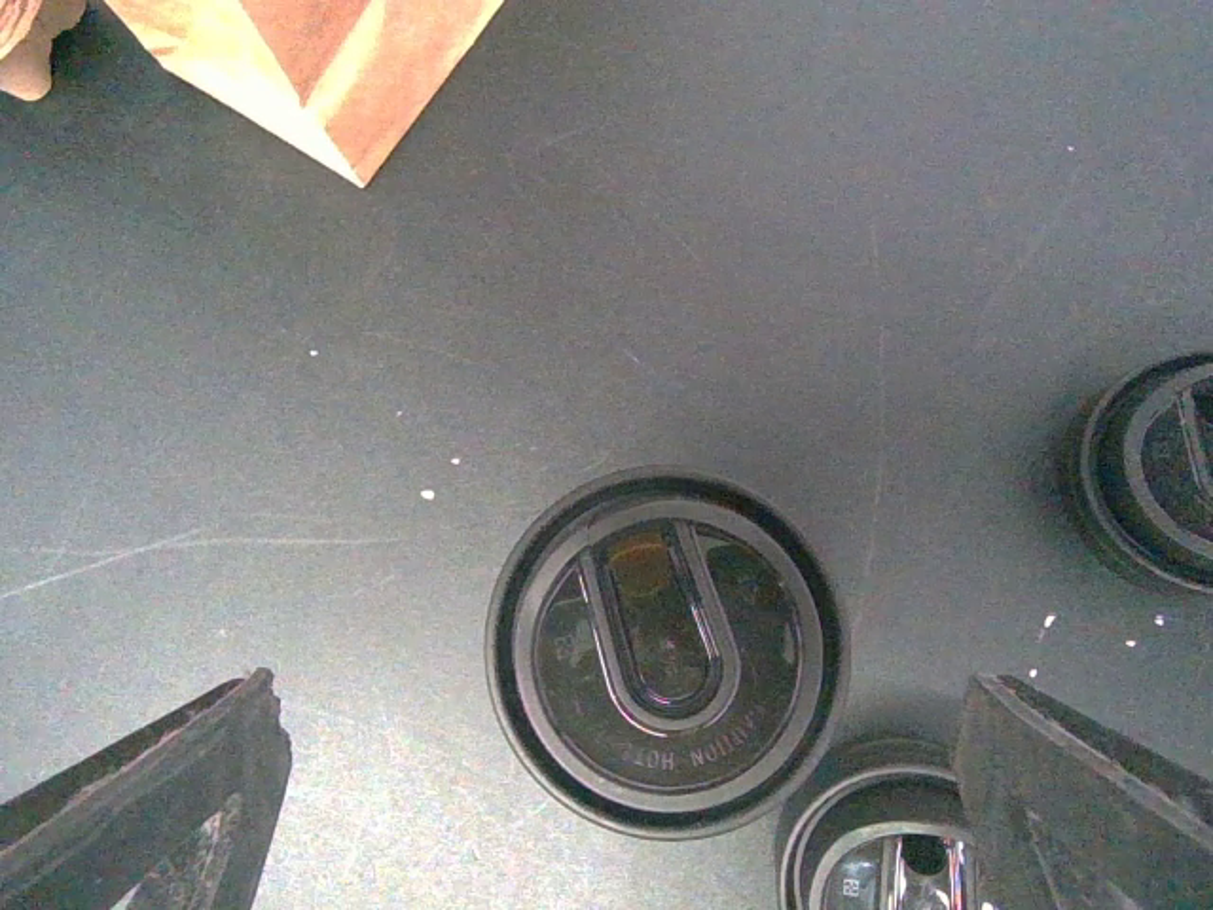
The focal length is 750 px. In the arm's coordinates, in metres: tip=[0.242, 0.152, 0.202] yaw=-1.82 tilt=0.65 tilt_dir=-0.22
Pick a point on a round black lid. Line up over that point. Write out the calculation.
Round black lid: pixel (668, 662)
Spot straight below the gripper: (625, 666)
Error right in the picture ≈ 0.010 m
Error up in the picture ≈ 0.001 m
Picture right, in the arm's axes = (cos(yaw), sin(yaw)) = (cos(-1.82), sin(-1.82)) = (-0.247, -0.969)
Picture up, in the arm's axes = (-sin(yaw), cos(yaw)) = (0.969, -0.247)
Move = error right × picture right + error up × picture up = 0.010 × (-0.247, -0.969) + 0.001 × (0.969, -0.247) = (-0.002, -0.010) m
Goal = tip + move = (0.242, 0.152) + (-0.002, -0.010) = (0.240, 0.142) m
Length of the move = √((-0.002)² + (-0.010)²) = 0.010 m
Lined up already (within 0.02 m)? 0.010 < 0.02, so yes
